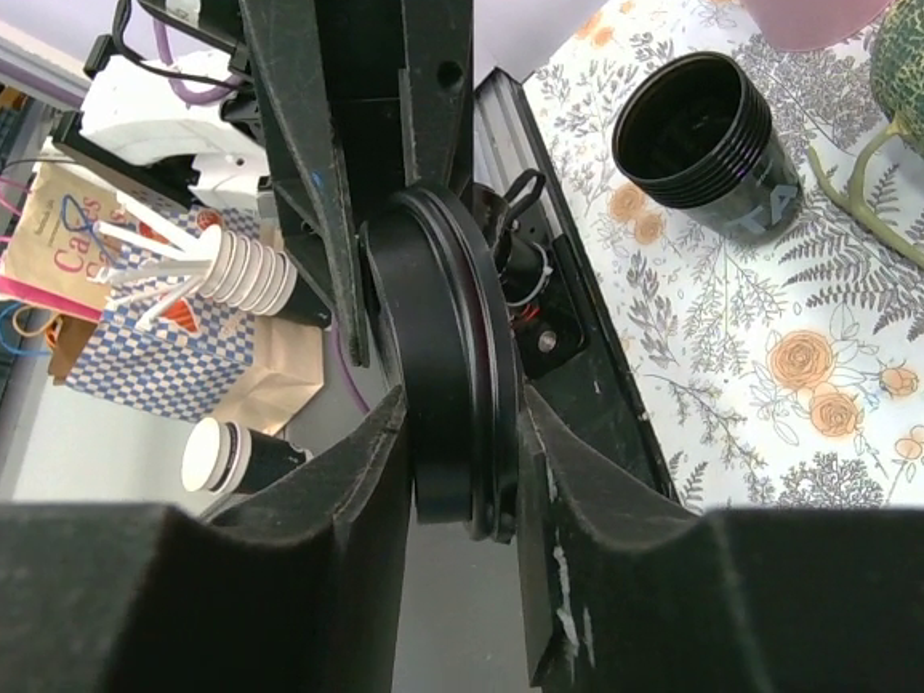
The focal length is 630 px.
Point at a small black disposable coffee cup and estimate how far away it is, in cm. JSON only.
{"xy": [695, 141], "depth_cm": 42.8}
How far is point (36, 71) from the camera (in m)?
0.65
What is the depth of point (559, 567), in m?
0.07
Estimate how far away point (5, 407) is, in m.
2.00
